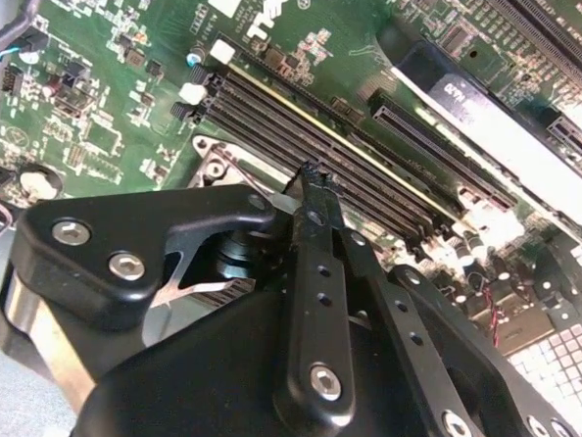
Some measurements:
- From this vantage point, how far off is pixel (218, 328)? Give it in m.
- 0.072 meters.
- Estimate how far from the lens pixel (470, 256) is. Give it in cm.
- 22.1 centimeters.
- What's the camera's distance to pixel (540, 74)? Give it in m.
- 0.166 meters.
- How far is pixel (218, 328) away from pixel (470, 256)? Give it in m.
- 0.188 meters.
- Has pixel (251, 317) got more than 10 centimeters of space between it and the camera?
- No.
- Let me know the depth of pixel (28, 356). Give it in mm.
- 77 millimeters.
